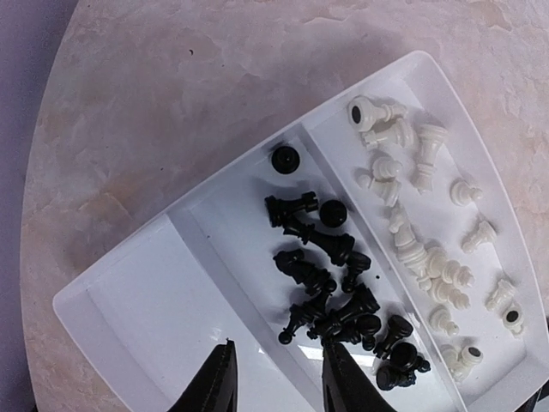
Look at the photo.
what is distance of point [323, 175] to the camera
Report lengths in cm. No need to be exact. Answer: 17 centimeters
how far away is point [215, 51] from the camera in this shot
Report lengths in cm. No need to be exact. Answer: 17 centimeters
How far are point [117, 50] and point [451, 47] from each other in cm? No need to be exact. Answer: 23 centimeters
